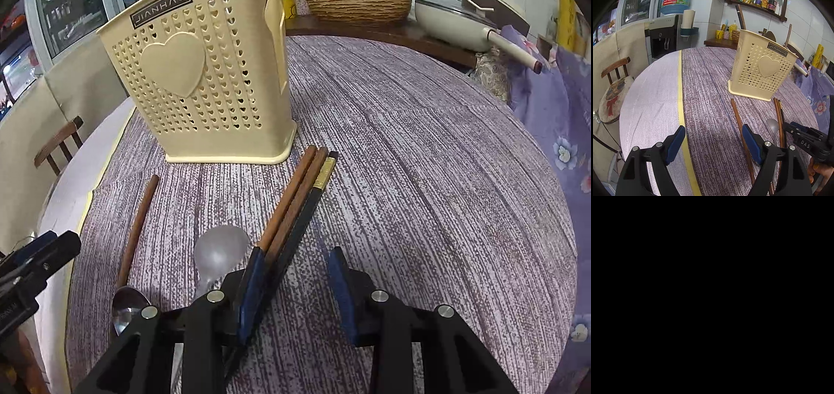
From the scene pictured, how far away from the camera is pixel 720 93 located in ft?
0.731

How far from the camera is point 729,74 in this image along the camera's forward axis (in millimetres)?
293

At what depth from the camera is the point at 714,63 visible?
13.24 inches

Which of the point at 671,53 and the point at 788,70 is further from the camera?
the point at 671,53

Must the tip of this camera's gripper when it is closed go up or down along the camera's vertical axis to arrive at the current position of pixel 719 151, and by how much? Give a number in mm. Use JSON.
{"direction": "down", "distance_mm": 44}

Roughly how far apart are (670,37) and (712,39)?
1.405ft

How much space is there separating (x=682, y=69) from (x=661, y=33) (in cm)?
59.8

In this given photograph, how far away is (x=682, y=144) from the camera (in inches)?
5.08

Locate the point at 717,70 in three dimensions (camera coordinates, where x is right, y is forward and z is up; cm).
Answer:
(1.2, 30.1, 10.4)

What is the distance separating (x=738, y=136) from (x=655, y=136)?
0.144m

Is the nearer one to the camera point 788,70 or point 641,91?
point 788,70

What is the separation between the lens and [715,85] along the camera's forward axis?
241mm

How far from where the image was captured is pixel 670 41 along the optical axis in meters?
0.557

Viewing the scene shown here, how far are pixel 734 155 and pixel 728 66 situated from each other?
308mm

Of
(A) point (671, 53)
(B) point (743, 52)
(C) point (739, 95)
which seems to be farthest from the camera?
(A) point (671, 53)

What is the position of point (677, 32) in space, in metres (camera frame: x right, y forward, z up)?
(-0.277, 0.525, 0.531)

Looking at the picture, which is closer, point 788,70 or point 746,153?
point 746,153

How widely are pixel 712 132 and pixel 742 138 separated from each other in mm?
57

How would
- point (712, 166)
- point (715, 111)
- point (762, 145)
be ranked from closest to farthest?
point (762, 145)
point (712, 166)
point (715, 111)

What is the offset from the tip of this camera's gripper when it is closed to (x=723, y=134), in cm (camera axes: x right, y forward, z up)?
(1.7, 2.2, -2.3)

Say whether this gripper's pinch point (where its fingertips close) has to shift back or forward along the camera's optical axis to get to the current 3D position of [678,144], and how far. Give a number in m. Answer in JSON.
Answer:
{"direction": "back", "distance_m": 0.043}

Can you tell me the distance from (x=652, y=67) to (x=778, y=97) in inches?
18.21

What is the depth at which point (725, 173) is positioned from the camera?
0.106 meters

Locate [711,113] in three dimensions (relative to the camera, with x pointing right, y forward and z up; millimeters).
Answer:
(-4, 181, -23)

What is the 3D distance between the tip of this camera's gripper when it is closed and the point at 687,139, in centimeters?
5.2

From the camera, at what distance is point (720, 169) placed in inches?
4.36

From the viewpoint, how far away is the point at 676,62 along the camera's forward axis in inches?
11.86
